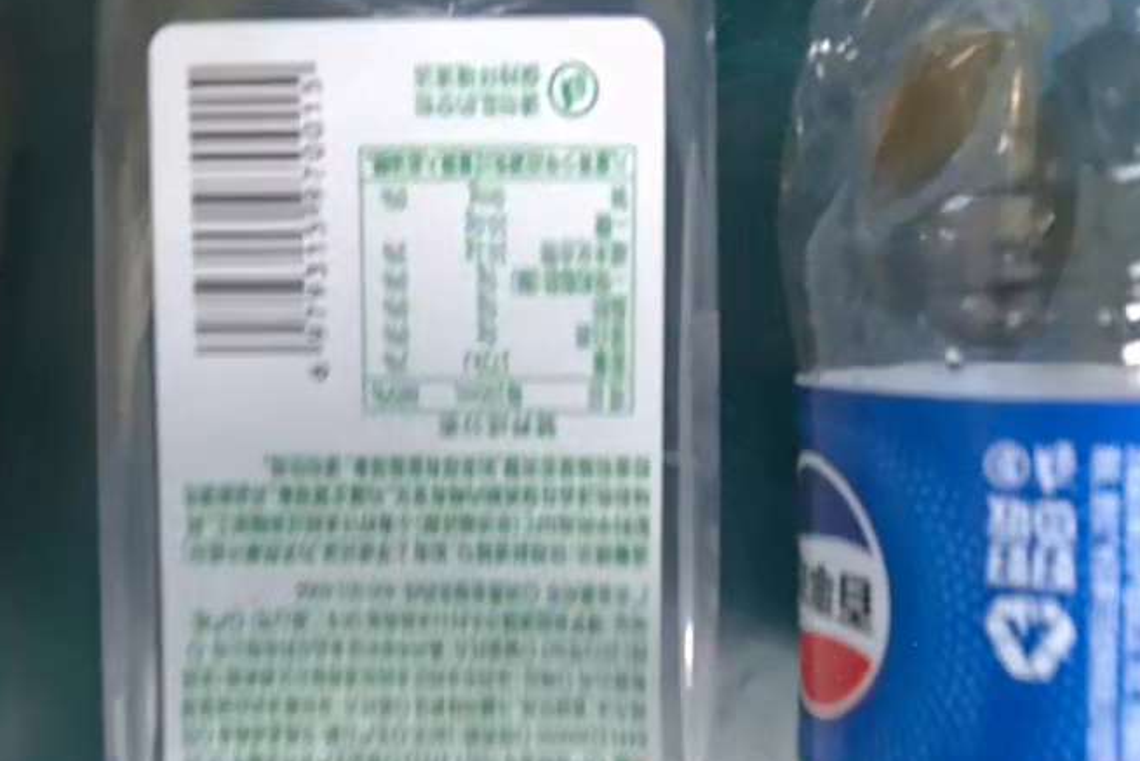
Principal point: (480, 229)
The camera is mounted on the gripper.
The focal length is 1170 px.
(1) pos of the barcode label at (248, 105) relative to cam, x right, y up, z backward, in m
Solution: (-0.022, 0.022, -0.118)
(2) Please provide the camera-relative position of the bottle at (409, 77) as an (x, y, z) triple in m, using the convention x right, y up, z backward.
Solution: (-0.005, 0.024, -0.117)
